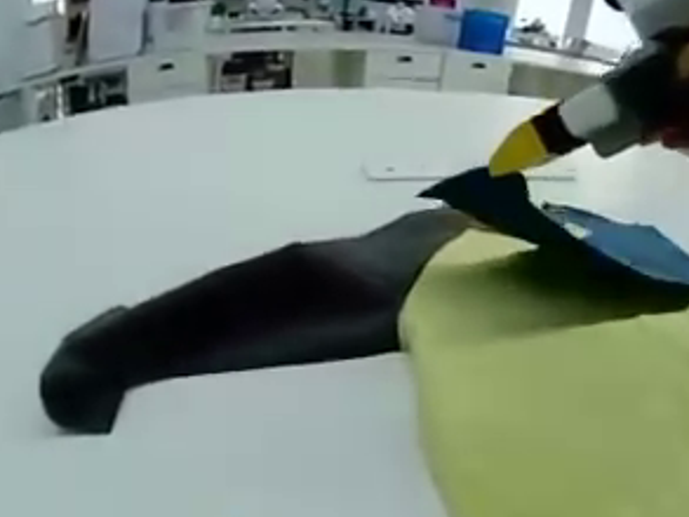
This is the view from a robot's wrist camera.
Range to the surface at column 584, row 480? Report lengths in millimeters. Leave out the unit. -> 209
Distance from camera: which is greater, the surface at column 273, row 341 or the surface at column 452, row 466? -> surface at column 273, row 341
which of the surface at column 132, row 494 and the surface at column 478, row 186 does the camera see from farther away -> surface at column 478, row 186
